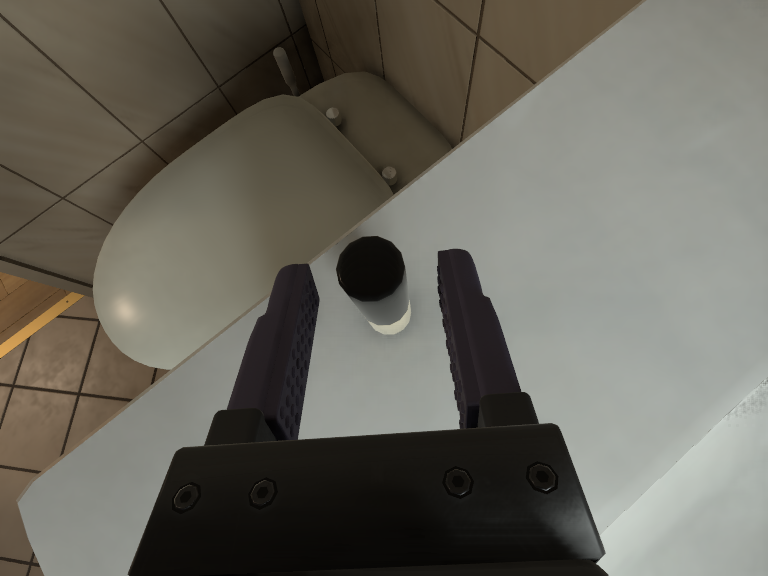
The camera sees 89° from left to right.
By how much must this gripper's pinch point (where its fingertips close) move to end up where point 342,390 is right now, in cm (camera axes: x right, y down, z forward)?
(-1.6, 5.1, 4.9)

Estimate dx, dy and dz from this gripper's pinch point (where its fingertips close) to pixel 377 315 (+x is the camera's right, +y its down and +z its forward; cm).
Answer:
(0.1, 1.4, 0.5)

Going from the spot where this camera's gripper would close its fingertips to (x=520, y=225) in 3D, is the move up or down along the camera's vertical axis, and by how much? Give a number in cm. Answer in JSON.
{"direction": "up", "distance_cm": 2.6}

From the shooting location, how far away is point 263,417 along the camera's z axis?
8.5 cm

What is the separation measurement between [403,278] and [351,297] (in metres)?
0.017

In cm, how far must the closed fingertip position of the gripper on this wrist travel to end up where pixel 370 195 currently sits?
51.3

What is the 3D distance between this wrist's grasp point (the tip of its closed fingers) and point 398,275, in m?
0.018

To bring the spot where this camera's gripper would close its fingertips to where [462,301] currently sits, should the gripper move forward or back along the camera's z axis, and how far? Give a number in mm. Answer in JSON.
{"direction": "back", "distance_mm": 26}

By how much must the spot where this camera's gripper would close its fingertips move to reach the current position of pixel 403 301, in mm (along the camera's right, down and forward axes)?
(10, 9, 7)

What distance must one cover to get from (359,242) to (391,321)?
0.044m

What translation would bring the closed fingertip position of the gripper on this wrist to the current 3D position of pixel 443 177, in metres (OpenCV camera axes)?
(0.034, -0.053, 0.071)

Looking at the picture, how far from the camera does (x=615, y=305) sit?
0.177 metres

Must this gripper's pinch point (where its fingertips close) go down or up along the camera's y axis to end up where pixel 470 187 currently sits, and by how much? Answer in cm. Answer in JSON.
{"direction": "up", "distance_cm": 4.7}

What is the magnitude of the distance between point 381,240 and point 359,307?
0.083ft

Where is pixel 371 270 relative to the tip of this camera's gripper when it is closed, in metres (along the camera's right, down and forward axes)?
(-0.001, -0.001, -0.015)

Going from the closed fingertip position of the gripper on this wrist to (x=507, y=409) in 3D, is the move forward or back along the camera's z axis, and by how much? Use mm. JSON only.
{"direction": "back", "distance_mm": 52}

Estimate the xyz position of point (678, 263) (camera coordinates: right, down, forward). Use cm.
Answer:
(13.6, -1.1, 17.9)

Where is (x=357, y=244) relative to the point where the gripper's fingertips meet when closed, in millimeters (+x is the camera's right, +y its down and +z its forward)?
(-5, -9, -13)

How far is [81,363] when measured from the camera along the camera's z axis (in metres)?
1.056

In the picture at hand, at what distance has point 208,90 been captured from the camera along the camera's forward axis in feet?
2.752
